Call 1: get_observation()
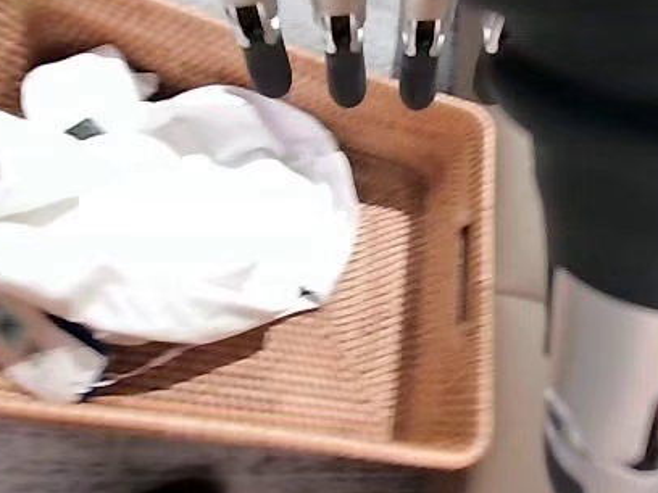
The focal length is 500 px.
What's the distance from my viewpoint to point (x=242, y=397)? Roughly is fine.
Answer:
42 cm.
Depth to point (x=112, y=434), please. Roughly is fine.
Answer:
47 cm.
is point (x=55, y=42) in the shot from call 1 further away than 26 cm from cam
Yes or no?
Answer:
Yes.
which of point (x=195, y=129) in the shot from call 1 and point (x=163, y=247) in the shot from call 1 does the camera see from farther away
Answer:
Point (x=195, y=129) in the shot from call 1.
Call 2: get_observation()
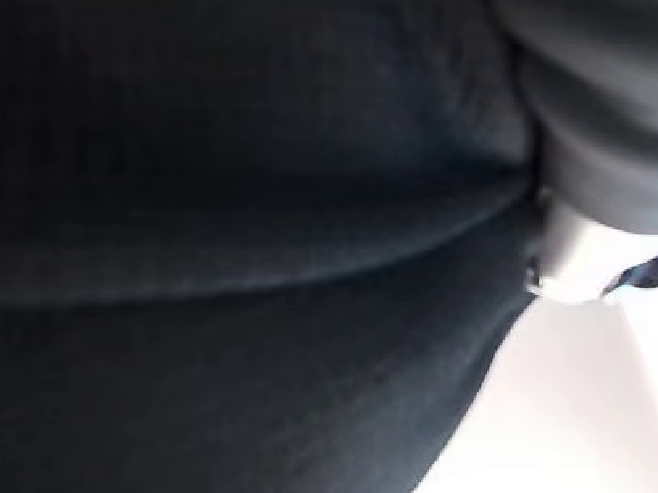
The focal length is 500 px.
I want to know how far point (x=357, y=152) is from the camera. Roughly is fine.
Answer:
7 cm.
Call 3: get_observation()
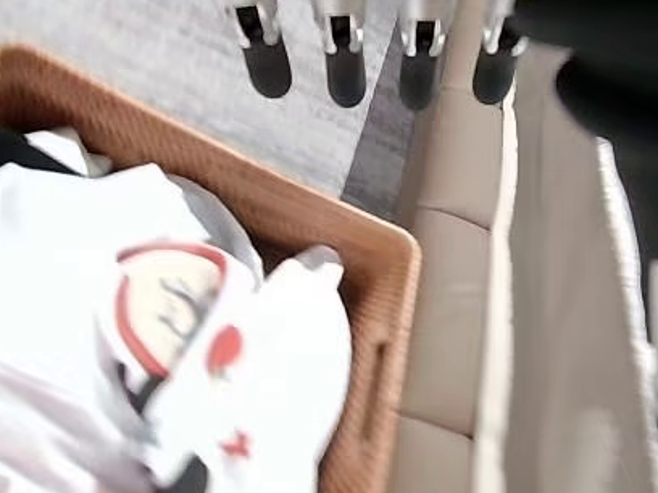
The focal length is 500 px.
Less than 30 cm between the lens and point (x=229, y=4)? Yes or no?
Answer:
Yes.
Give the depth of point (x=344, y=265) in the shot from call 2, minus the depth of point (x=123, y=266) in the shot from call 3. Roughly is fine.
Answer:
-28 cm.
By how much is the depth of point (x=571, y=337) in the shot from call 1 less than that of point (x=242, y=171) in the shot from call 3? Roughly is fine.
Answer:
37 cm.
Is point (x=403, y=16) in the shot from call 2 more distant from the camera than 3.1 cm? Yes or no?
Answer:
Yes.
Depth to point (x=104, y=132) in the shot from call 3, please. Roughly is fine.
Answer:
44 cm.
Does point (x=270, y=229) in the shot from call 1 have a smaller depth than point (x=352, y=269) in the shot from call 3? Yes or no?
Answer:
Yes.
